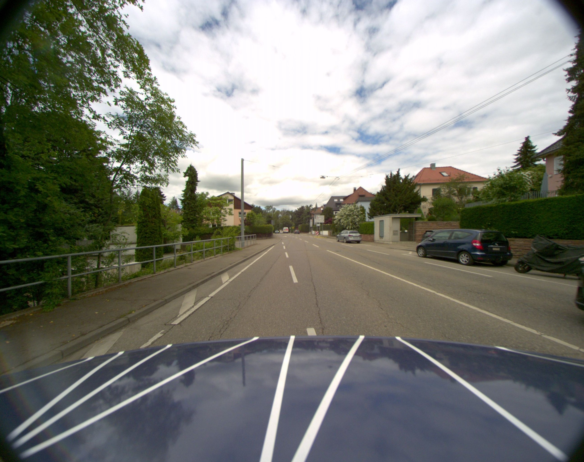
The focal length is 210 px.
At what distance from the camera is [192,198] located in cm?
2949

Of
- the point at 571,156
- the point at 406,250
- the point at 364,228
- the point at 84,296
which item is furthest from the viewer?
the point at 364,228

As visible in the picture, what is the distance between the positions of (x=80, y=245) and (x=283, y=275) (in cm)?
571

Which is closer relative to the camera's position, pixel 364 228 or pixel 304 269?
pixel 304 269

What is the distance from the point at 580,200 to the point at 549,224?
128cm

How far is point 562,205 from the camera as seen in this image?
833 centimetres

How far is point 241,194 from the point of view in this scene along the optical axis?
768 inches

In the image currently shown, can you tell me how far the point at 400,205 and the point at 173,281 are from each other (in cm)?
2876

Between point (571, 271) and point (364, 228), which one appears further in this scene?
point (364, 228)

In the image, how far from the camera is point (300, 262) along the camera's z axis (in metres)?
10.5

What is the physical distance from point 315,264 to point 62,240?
27.1ft

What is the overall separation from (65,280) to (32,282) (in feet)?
1.63

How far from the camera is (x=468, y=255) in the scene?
28.4 feet

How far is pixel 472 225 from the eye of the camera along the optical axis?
12285 millimetres

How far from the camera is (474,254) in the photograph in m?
8.39

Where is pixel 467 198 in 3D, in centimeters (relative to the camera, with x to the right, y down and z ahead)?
(2328, -465, 2740)

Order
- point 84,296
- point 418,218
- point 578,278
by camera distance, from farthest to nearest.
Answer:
point 418,218 > point 578,278 > point 84,296

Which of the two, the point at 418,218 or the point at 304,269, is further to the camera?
the point at 418,218

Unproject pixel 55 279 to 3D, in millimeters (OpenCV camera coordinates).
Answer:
(-5637, 1088, 4865)

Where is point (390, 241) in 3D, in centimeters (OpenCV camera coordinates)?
(995, 84, 2091)

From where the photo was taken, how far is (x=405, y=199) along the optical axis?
2738 cm

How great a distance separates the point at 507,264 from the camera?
338 inches

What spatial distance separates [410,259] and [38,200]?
1379 cm
